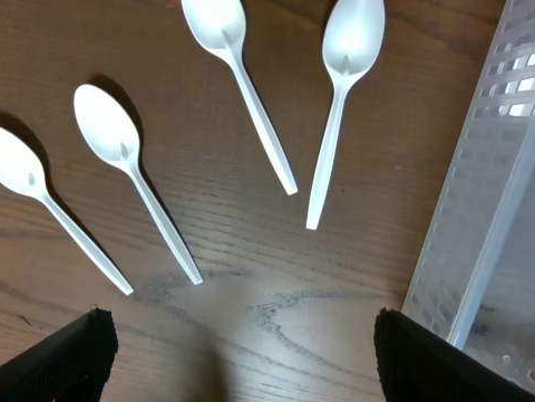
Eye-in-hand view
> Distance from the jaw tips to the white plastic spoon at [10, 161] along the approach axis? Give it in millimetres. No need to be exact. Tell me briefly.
Looks like 183 mm.
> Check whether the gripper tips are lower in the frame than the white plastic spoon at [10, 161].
Yes.
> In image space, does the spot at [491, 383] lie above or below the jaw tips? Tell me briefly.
The spot at [491, 383] appears below the jaw tips in the image.
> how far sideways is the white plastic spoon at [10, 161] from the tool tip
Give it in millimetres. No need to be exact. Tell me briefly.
171 mm left, more or less.
